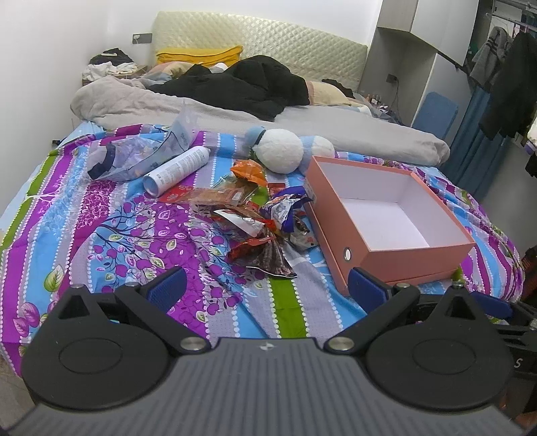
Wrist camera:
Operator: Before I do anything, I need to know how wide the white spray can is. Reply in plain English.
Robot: 57 millimetres wide.
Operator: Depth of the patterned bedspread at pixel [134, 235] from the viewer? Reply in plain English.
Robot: It's about 426 millimetres away.
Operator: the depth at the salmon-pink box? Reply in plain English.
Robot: Its depth is about 364 millimetres.
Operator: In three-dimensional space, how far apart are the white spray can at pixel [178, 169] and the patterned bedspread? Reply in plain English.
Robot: Just about 203 millimetres.
